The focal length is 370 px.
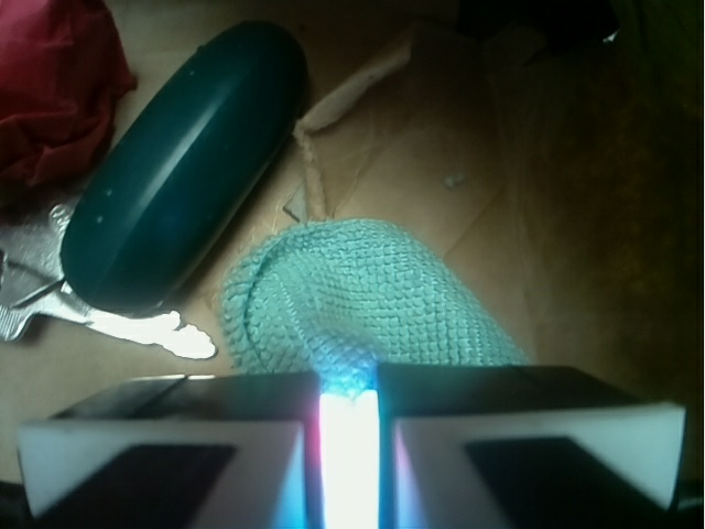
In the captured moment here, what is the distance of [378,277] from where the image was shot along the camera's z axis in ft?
0.267

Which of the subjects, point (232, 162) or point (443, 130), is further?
point (443, 130)

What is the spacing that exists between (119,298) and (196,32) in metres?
0.072

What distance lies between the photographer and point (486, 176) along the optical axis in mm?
93

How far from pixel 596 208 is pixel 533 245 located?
16 mm

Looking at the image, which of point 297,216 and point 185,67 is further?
point 297,216

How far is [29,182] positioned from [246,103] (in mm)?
52

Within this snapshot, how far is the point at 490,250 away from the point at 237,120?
67 mm

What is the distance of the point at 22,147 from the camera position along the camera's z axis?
0.219 feet

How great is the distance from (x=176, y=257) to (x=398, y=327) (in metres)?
0.048

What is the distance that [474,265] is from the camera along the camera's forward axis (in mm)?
92

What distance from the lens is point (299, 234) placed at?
0.269 feet

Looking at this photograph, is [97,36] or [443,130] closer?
[97,36]

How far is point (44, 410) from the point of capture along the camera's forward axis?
0.078 m

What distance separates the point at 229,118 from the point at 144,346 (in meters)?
0.055

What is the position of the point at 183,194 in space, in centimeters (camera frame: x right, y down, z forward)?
(-2.8, -1.4, 6.6)

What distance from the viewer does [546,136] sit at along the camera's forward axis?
8.7cm

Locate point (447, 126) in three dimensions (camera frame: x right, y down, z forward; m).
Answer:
(0.029, -0.037, 0.093)

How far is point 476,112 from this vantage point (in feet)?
0.307

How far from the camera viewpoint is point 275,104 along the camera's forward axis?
0.074m

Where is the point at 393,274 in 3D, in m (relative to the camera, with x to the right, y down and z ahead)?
(0.013, 0.001, 0.081)
